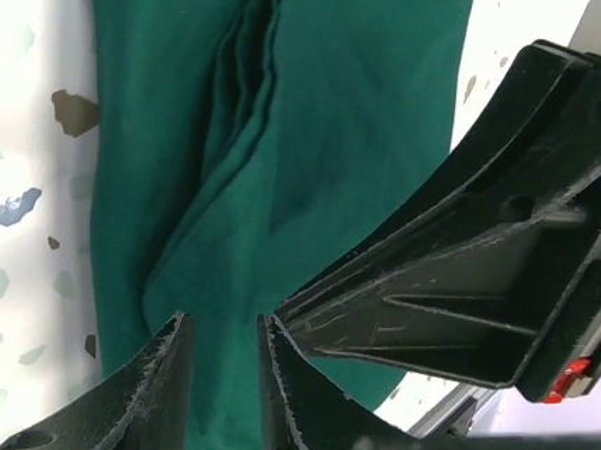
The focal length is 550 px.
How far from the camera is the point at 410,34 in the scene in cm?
29.5

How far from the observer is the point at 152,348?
112 millimetres

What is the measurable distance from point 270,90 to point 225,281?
6.9 centimetres

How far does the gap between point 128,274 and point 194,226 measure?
0.03 m

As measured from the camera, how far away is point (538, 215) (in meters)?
0.15

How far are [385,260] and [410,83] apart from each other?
166 mm

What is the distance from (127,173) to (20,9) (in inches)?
2.30

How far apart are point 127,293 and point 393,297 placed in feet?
0.31

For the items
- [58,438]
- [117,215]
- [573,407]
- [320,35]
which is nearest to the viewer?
[58,438]

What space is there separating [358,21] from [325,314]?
15.4cm

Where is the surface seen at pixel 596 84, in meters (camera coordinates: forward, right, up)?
(0.150, 0.078, 0.037)

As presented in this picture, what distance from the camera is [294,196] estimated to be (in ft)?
0.82

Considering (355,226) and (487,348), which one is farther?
(355,226)

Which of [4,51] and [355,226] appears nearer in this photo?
[4,51]

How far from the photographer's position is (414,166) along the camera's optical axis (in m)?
0.32

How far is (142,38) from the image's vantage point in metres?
0.17

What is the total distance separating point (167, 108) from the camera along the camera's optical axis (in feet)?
0.60

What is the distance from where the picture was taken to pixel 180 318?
5.43 inches

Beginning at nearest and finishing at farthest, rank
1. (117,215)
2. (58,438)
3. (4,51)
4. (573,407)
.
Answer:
(58,438), (4,51), (117,215), (573,407)

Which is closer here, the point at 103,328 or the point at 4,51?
the point at 4,51

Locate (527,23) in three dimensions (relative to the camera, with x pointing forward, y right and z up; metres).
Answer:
(0.478, 0.191, 0.171)

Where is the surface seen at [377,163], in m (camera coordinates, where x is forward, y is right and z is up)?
(0.285, 0.039, 0.032)

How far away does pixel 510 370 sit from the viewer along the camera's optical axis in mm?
184
